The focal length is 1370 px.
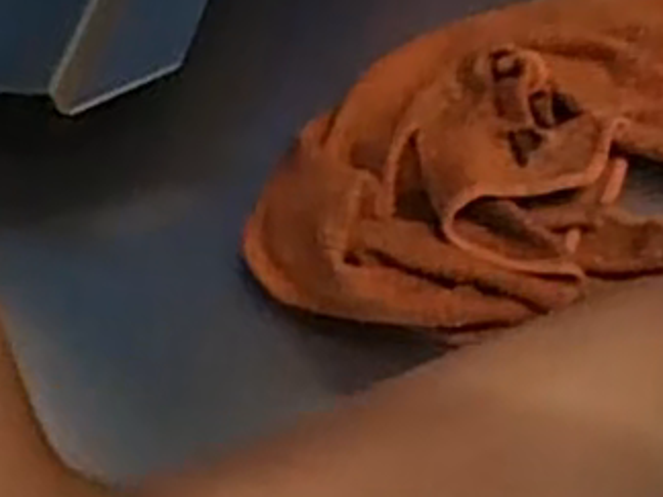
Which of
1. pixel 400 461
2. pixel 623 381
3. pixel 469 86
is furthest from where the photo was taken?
pixel 469 86

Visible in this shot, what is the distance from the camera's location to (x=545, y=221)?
465mm

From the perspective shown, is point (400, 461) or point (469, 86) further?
point (469, 86)

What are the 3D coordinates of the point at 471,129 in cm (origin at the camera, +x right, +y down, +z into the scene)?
(4.8, -4.0, 46.1)

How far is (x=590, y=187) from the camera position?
467mm

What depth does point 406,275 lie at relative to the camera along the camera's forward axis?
0.44 m

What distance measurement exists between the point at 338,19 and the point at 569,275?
1.231ft

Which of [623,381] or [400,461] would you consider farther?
[623,381]

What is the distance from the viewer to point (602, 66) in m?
0.50

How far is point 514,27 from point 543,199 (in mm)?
90

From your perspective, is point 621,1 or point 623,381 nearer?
point 623,381

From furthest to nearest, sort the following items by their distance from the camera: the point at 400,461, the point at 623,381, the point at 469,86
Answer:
the point at 469,86
the point at 623,381
the point at 400,461

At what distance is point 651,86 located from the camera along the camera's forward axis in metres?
0.49

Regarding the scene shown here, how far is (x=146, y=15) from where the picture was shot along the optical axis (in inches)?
25.33

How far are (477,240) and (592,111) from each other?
7.6cm

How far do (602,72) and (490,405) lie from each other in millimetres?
237

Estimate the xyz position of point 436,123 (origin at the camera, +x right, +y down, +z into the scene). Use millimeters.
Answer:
(36, -42, 463)

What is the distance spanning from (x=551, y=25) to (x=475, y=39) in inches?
1.19

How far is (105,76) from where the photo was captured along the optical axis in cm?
65.0

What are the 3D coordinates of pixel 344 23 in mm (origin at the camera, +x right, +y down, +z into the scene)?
(8, -131, 788)

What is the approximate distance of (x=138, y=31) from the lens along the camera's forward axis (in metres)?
0.65

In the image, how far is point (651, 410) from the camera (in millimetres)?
310

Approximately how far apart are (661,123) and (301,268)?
145 mm
